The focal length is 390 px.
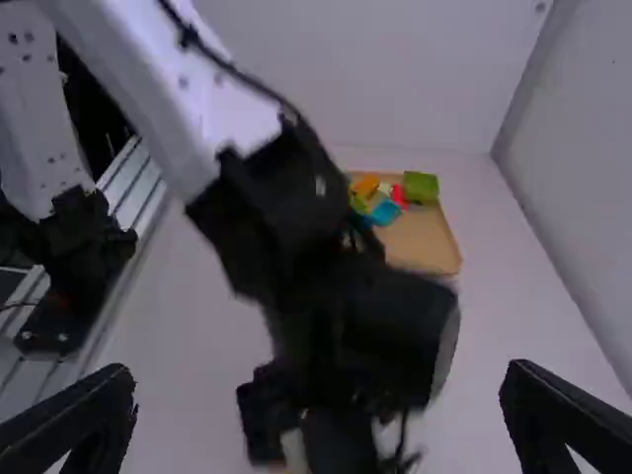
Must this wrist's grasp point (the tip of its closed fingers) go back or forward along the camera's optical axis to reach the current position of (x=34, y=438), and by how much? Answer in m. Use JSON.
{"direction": "back", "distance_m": 0.032}

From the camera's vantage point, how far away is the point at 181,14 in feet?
0.62

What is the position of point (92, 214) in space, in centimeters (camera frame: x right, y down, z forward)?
(-24.4, -2.9, 41.8)

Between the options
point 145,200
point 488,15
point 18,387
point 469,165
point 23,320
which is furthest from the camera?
point 469,165

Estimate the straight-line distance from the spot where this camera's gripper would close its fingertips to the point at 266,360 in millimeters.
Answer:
412

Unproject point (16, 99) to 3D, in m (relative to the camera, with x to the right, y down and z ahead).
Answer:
(-0.228, -0.108, 0.290)

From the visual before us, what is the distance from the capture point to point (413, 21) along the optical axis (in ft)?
2.37

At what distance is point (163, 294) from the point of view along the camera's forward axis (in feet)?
1.79

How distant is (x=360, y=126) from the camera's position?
2.855ft

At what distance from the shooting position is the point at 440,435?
435mm

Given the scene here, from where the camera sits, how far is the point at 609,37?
0.60 m

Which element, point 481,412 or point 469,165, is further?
point 469,165

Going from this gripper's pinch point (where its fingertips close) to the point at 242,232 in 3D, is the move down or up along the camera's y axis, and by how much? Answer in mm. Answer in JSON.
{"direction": "up", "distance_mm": 39}

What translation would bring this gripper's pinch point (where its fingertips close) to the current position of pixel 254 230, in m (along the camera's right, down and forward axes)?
(-0.032, -0.040, 0.100)

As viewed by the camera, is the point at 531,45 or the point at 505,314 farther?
the point at 531,45

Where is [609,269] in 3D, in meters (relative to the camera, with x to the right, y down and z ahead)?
(0.430, 0.040, 0.563)

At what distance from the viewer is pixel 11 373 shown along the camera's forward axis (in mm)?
421

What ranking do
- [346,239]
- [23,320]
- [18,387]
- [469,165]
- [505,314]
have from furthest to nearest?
[469,165] → [505,314] → [23,320] → [18,387] → [346,239]

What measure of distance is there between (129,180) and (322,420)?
1.879 ft

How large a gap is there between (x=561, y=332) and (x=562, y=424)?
0.58 metres

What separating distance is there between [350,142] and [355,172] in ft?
0.41

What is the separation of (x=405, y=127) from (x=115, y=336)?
0.70 meters

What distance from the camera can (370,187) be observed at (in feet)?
2.41

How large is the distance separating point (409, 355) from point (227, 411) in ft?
1.03

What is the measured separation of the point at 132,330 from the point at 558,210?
717mm

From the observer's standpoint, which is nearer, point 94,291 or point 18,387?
point 18,387

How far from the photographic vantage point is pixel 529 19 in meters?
0.71
